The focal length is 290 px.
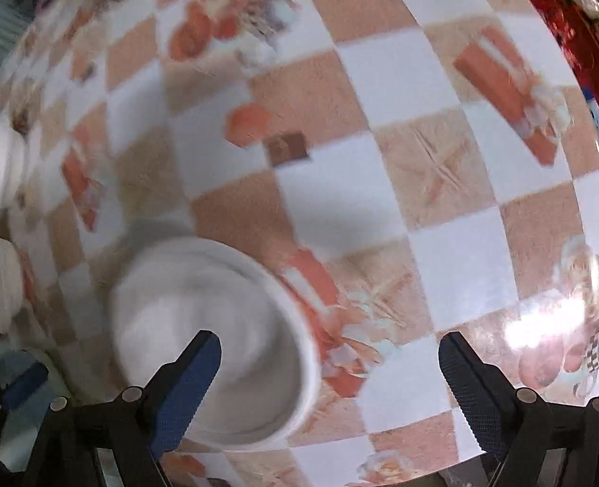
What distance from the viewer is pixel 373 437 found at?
0.195 m

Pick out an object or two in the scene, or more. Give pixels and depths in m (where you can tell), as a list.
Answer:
- white plate (243, 375)
- checked table (421, 85): 0.181 m

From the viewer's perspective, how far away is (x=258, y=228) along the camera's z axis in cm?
20.5

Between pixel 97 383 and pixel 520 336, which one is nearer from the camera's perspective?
pixel 520 336

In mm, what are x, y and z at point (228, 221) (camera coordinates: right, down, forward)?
(-52, -16, 208)

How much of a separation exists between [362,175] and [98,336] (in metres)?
0.290

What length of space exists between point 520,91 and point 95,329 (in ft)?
1.458

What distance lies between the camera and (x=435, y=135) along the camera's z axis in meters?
0.182

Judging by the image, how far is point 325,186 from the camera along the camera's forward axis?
198 millimetres

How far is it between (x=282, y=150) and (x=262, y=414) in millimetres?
185

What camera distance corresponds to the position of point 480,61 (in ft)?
0.551

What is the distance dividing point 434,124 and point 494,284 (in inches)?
4.86

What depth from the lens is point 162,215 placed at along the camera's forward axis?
219 mm

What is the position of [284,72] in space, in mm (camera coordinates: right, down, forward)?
(-14, -133, 201)

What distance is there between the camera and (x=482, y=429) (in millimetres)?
63

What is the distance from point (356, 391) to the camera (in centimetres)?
19.6
